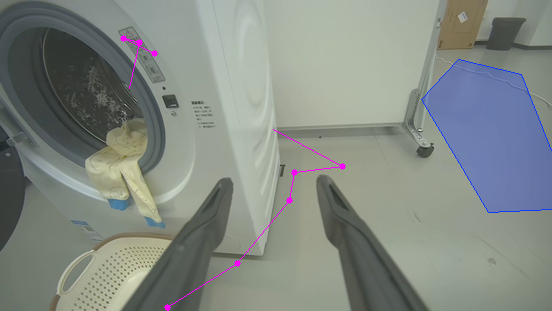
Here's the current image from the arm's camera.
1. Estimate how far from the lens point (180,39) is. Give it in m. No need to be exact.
Approx. 0.28 m
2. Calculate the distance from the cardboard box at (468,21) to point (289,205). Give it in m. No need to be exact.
Approx. 2.55 m
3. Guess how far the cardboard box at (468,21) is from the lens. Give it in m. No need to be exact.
Approx. 1.89 m
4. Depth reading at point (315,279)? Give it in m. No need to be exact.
Approx. 0.54 m
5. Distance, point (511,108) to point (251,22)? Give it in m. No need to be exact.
Approx. 1.51 m
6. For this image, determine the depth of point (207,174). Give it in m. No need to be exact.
Approx. 0.42 m
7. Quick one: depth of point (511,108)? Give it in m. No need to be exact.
Approx. 1.10 m
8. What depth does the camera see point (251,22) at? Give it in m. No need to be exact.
Approx. 0.46 m
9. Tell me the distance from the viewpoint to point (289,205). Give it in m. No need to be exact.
Approx. 0.76 m
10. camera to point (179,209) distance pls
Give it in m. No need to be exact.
Approx. 0.50 m
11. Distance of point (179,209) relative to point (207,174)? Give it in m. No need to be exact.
Approx. 0.15 m
